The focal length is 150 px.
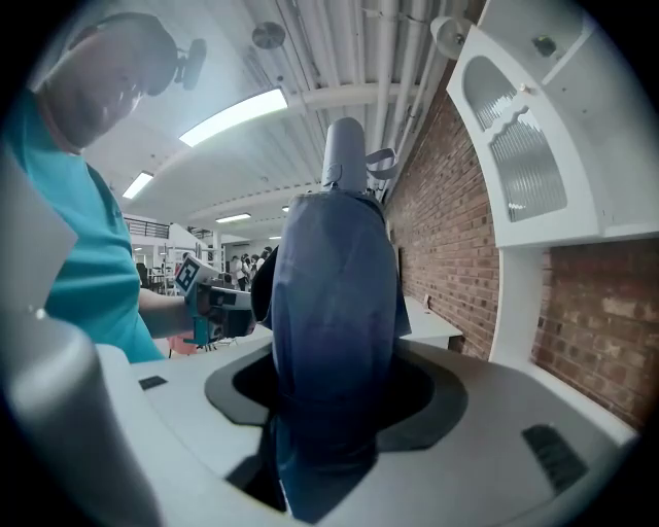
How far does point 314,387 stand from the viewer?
7.2cm

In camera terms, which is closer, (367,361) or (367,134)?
(367,361)

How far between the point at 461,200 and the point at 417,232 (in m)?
0.86

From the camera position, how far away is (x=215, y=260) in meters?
4.83

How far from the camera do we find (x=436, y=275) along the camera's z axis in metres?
1.26

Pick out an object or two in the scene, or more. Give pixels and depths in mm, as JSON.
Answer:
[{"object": "umbrella", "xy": [335, 308], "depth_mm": 75}]

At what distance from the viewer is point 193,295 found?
0.23 meters

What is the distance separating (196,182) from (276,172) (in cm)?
168.0

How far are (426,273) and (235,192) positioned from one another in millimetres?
3977

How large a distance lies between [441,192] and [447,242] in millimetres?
412

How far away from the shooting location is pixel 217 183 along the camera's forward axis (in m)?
2.58

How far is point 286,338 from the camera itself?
75mm

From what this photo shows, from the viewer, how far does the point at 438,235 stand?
1201mm

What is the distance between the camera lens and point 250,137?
5.265ft

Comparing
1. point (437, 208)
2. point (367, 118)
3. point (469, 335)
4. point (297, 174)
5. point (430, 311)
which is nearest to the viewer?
point (469, 335)

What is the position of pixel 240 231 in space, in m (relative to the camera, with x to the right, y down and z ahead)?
(-2.877, -0.940, 4.589)

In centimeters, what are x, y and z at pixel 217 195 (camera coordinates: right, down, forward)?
(-263.6, -153.6, 306.2)

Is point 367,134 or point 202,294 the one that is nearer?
point 202,294
